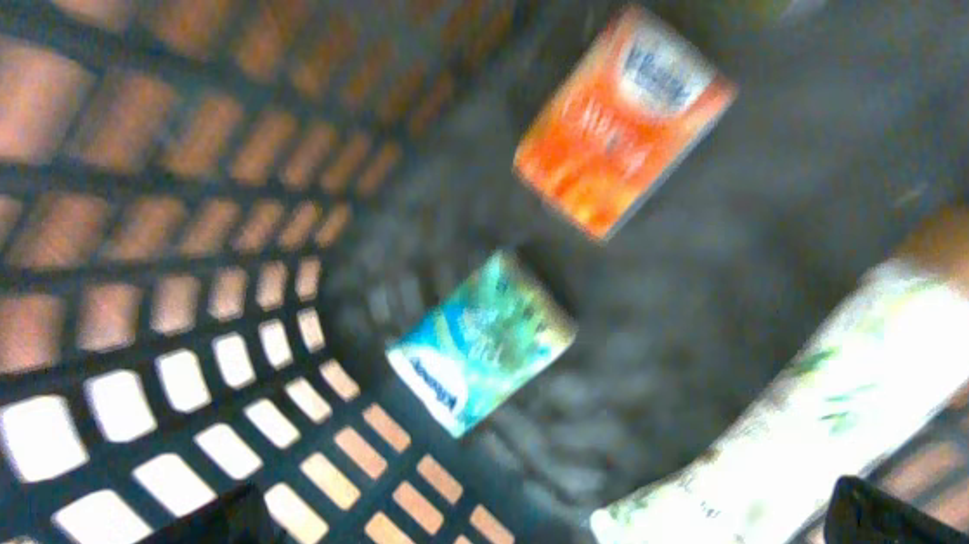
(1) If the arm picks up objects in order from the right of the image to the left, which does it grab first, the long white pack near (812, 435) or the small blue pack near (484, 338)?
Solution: the long white pack
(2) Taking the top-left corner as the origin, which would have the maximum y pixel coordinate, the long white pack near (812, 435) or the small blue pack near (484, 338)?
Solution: the long white pack
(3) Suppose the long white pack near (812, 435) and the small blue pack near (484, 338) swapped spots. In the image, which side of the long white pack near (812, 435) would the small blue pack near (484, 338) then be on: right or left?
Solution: right
